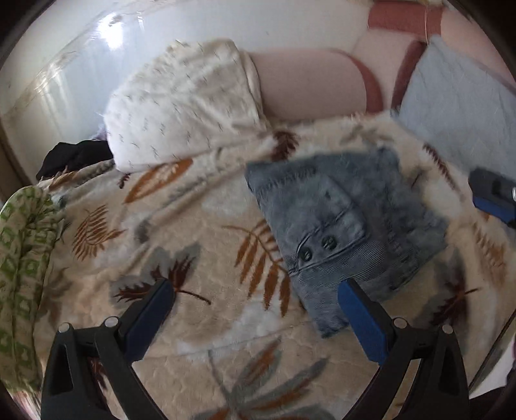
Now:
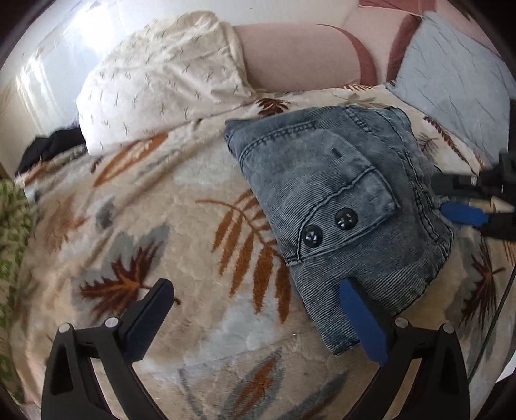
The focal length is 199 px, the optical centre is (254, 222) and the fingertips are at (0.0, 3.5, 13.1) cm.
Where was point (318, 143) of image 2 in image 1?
[315, 187]
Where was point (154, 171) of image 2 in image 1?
[185, 198]
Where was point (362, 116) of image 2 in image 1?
[353, 161]
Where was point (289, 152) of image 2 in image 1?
[294, 194]
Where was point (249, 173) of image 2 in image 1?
[264, 208]
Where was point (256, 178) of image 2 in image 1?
[269, 212]
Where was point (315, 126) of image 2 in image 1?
[315, 172]
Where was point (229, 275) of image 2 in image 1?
[247, 283]
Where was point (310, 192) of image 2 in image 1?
[306, 223]
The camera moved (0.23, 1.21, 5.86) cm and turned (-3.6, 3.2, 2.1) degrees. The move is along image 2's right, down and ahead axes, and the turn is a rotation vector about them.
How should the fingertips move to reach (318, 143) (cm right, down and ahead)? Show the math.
Same point in image 1: (315, 187)
Lens distortion: too large to triangulate
Depth ≈ 13.9 cm
Right of the camera ≈ 4.9 cm
Down from the camera ≈ -6.0 cm
From the fingertips = (right, down, depth) − fingertips = (4.9, -6.0, 13.9) − (0.0, 3.5, 13.1) = (4.9, -9.5, 0.8) cm
Is that point where the fingertips would close? no
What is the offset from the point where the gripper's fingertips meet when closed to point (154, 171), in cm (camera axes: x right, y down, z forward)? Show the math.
Same point in image 1: (185, 198)
Lens distortion: too large to triangulate
Depth ≈ 22.0 cm
Right of the camera ≈ -12.6 cm
Down from the camera ≈ -6.3 cm
From the fingertips = (right, down, depth) − fingertips = (-12.6, -6.3, 22.0) − (0.0, 3.5, 13.1) = (-12.6, -9.8, 8.9) cm
Is that point where the fingertips would close? no
